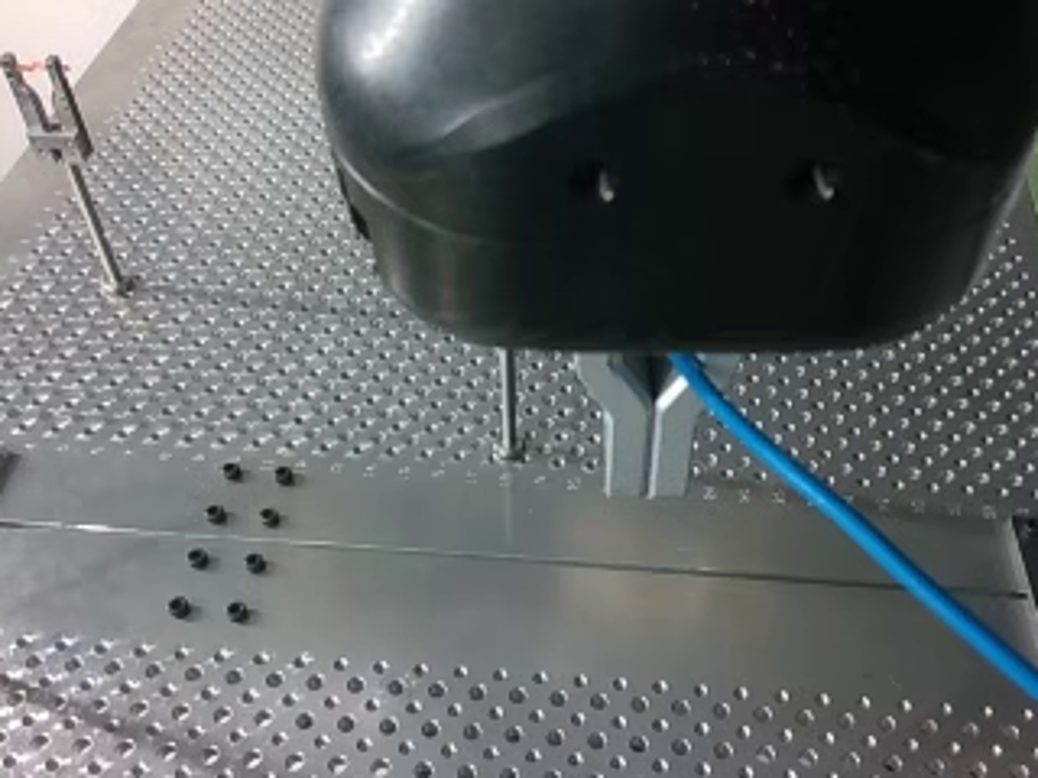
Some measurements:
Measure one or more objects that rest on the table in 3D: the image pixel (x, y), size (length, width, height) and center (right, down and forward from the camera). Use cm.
- thin metal post: [507, 445]; [3.6, 1.3, 4.9]; [-0.6, 1.1, 58.0] cm

